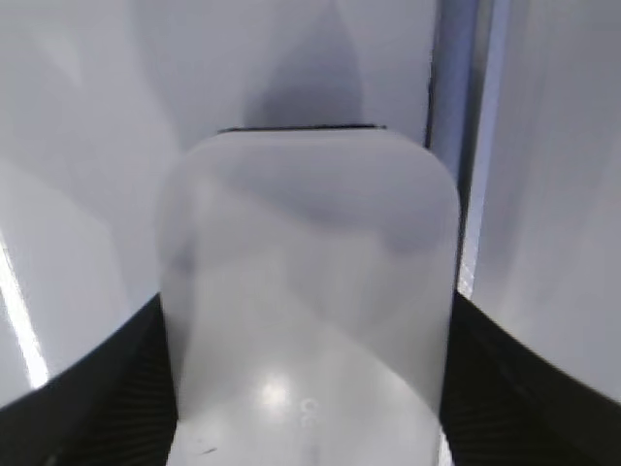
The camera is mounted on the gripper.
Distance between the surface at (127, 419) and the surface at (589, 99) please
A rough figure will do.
~14 centimetres
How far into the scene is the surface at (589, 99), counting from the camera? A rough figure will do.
Maybe 14 centimetres.
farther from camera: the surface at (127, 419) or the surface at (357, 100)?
It would be the surface at (357, 100).
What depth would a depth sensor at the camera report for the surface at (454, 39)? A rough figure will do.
13 centimetres, roughly.
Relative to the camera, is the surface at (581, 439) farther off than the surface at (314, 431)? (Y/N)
N
